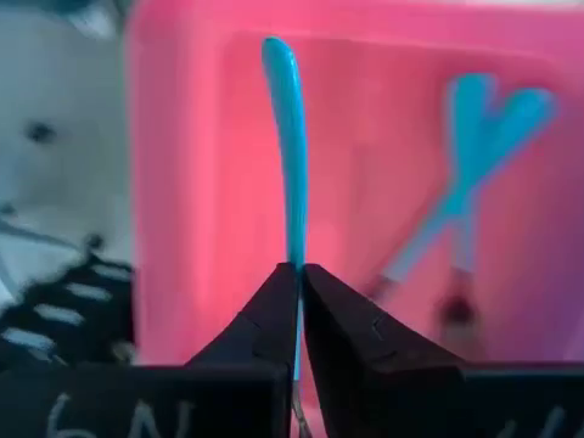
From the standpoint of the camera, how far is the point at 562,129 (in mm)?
184

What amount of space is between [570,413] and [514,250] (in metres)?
0.190

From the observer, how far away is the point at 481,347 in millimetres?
229

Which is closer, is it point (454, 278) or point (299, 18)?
point (299, 18)

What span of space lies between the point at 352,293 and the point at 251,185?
5.72 inches

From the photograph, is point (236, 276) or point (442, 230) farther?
point (236, 276)

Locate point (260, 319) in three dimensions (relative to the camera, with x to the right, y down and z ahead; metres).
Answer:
(-0.006, 0.018, 0.072)

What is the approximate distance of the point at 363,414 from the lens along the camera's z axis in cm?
6.5

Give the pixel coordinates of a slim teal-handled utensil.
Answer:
(290, 146)

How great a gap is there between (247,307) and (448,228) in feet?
0.525

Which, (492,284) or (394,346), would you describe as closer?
(394,346)

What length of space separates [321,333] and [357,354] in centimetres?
2.1

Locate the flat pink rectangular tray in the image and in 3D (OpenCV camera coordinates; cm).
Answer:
[200,183], at (-5.3, -2.1, 22.6)

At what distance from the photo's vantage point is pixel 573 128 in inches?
7.20

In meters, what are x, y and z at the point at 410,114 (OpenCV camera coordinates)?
(0.057, -0.050, 0.195)

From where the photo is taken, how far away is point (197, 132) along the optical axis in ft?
0.702

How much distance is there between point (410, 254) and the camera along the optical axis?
21.9cm

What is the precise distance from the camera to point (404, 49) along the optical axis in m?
0.185

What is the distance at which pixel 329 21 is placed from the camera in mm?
186
